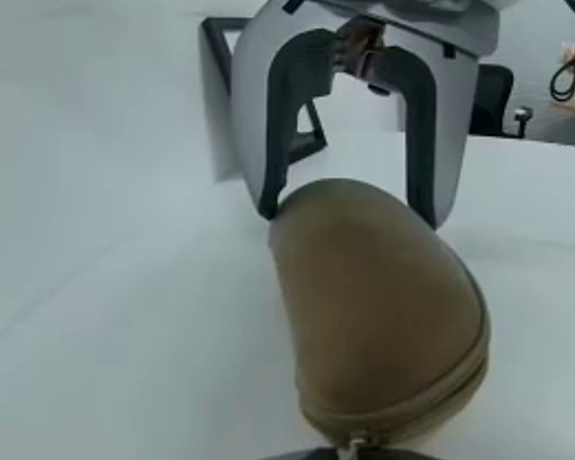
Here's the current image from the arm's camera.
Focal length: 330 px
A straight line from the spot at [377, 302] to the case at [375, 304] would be 0.1 cm long.
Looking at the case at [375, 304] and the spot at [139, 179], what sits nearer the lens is the case at [375, 304].
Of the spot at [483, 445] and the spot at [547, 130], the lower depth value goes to the spot at [483, 445].
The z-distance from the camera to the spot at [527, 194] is 29.0 cm.
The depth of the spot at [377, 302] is 9.3 cm.
